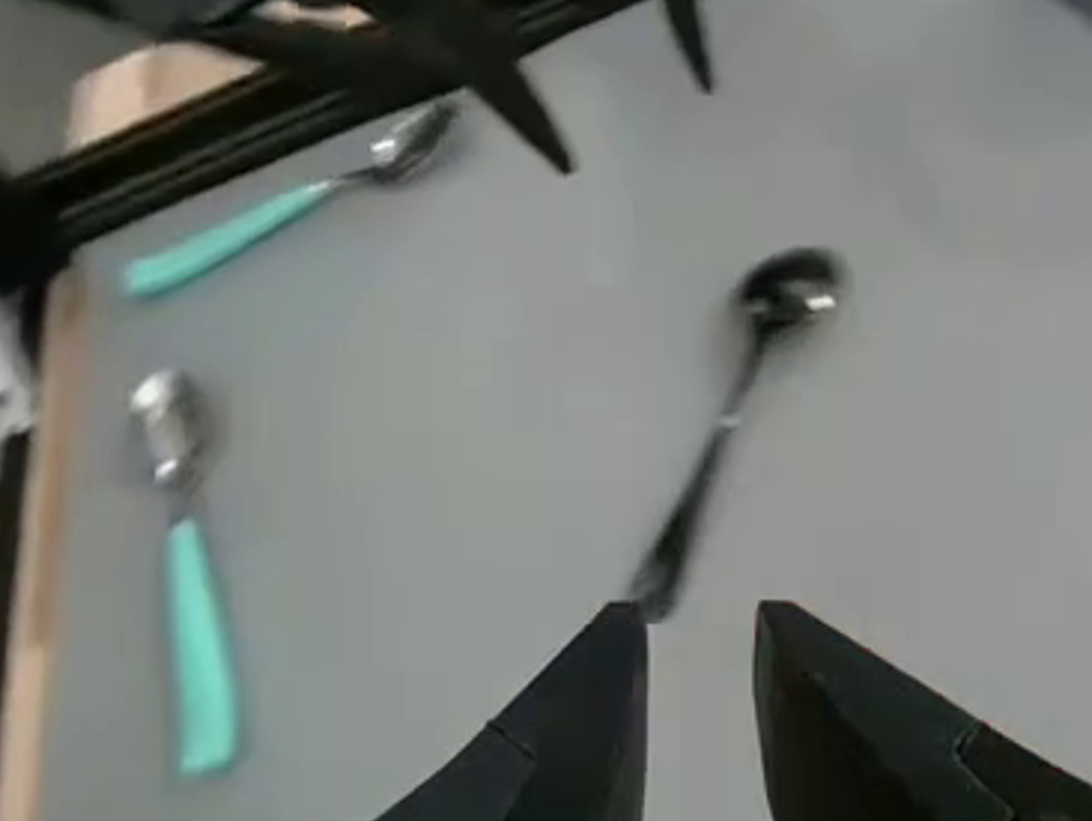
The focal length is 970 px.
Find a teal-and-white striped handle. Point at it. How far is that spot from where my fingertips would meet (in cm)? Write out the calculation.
Where the fingertips would meet: pixel (722, 646), depth ~ 10.9 cm
Teal-and-white striped handle: pixel (165, 270), depth ~ 49.6 cm
Forward = object depth - fingertip depth = 49.6 - 10.9 = 38.7 cm
Right of the fingertips ~ -24.9 cm
Down from the fingertips ~ -12.7 cm
Total distance = sqrt(forward**2 + right**2 + down**2) = sqrt(38.7**2 + (-24.9)**2 + (-12.7)**2) = 47.7 cm
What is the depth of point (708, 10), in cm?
49.6
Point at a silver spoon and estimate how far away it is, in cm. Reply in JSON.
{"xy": [789, 294], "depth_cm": 38.1}
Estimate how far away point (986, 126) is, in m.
0.404
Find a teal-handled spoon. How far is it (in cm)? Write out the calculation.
Position in the image: (410, 144)
Edge pixels: (129, 294), (453, 122)
Apparent size = sqrt((453 - 129)**2 + (294 - 122)**2) = 367 px
True size ~ 18.9 cm
Depth = focal length * true size / apparent size = 970 * 18.9 / 367 = 50.0 cm
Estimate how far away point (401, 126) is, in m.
0.506
